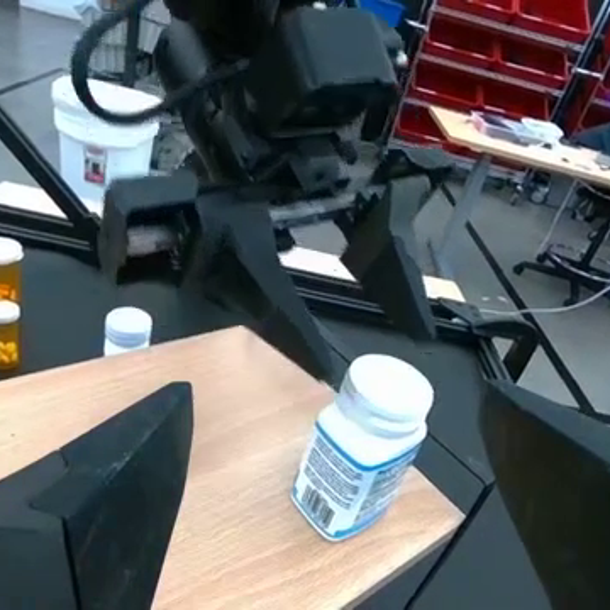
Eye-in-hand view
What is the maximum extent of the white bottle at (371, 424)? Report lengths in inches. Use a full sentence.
At full length, the white bottle at (371, 424) measures close to 3.6 inches.
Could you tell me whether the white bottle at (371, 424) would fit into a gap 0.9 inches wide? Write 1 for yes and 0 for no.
0
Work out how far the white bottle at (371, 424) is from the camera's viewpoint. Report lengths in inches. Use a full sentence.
In camera coordinates, the white bottle at (371, 424) has a depth of 9.2 inches.
